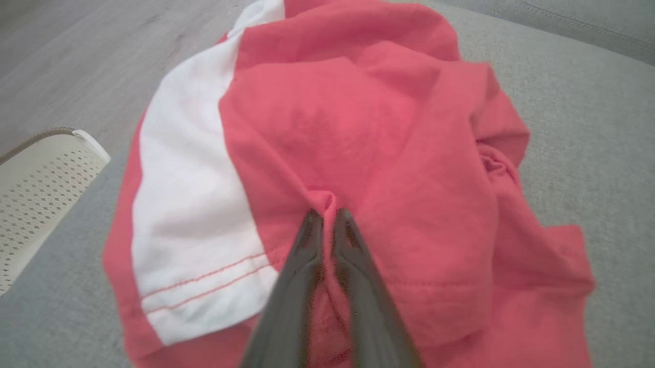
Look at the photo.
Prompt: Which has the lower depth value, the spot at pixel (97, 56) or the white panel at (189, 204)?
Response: The white panel at (189, 204).

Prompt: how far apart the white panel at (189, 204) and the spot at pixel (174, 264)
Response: Approx. 21 mm.

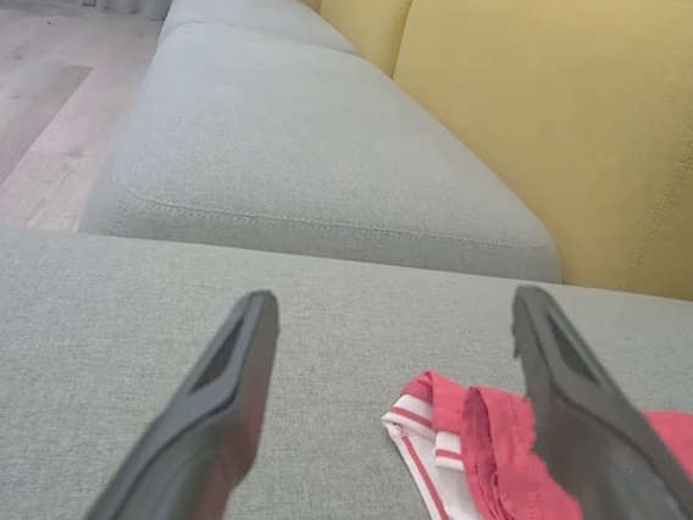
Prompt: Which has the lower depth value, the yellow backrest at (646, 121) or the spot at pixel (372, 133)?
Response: The yellow backrest at (646, 121).

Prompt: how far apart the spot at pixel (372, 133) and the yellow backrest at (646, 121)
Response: Approx. 360 mm.

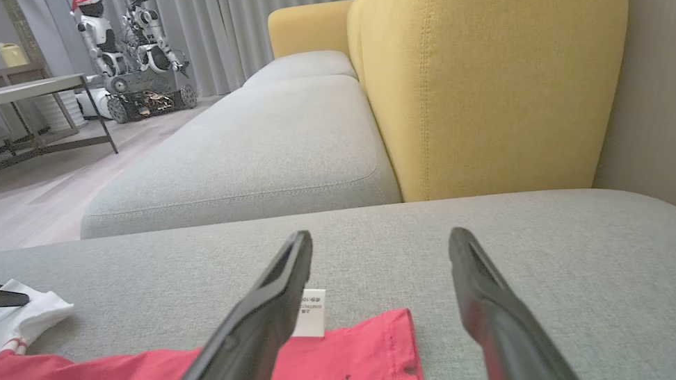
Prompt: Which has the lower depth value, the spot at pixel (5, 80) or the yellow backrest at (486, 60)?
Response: The yellow backrest at (486, 60).

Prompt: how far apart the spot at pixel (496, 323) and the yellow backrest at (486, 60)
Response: Approx. 442 mm.

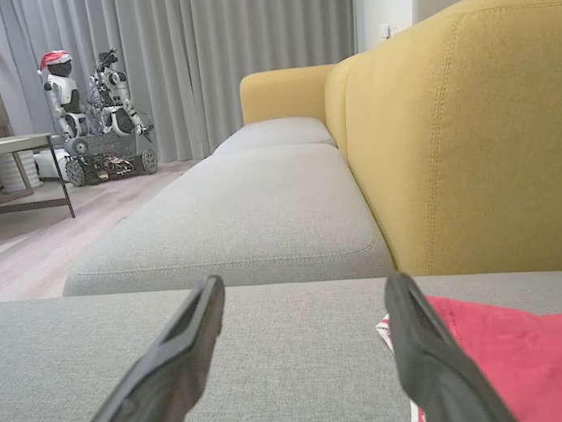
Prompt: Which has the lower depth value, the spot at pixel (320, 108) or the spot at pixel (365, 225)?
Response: The spot at pixel (365, 225).

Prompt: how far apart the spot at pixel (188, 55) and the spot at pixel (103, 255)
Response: Approx. 3342 mm.

